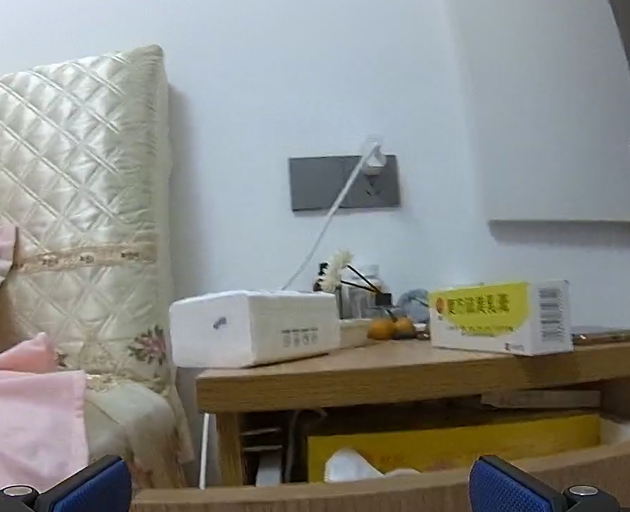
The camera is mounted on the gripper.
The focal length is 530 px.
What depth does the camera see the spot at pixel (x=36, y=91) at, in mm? 693 mm
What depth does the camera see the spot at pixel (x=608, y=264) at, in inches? 32.5 in
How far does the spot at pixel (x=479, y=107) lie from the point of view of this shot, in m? 0.826 m
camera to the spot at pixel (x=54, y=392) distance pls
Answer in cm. 37.7 cm
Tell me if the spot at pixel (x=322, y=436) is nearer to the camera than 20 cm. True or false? false
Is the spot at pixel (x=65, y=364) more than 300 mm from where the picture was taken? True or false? true
